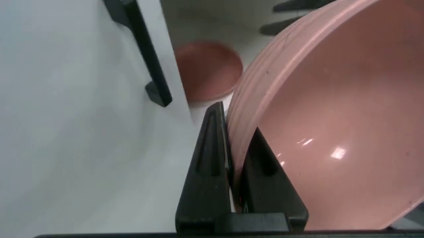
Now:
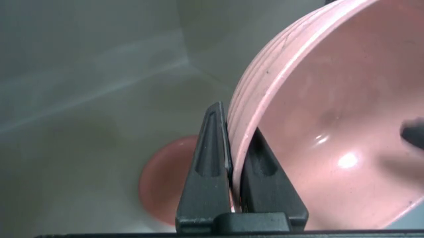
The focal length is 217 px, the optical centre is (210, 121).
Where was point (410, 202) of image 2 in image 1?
moved
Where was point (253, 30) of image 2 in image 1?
out of view
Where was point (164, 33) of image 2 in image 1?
out of view
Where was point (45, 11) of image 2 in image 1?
out of view
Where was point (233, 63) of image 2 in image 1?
out of view
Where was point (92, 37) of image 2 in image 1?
out of view
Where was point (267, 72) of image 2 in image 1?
on the gripper
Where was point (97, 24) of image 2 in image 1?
out of view
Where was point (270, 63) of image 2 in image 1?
on the gripper
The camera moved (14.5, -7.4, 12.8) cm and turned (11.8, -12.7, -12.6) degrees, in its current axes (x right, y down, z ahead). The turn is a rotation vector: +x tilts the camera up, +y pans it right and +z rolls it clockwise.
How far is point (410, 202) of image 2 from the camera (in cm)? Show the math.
In image 1: it moved, so can't triangulate
Depth by eye ≈ 14.2 cm
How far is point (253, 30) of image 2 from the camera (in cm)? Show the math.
In image 1: out of view, so can't triangulate
Depth by eye ≈ 42.1 cm
